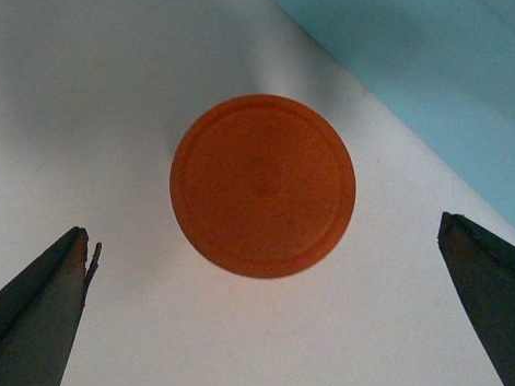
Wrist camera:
What's the orange cylinder's width?
1: 1 cm 2: 5 cm 3: 2 cm 4: 8 cm
2
Tell me how far into the scene the orange cylinder sits, measured from the camera.
1: 2 cm 2: 5 cm 3: 11 cm 4: 22 cm
3
